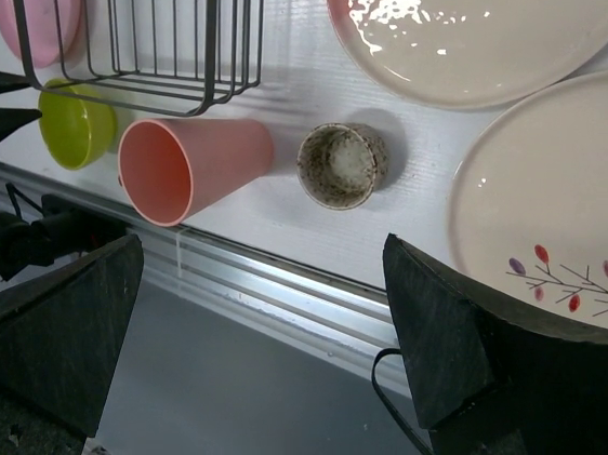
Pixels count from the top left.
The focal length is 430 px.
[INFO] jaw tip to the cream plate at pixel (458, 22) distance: 24.8 centimeters.
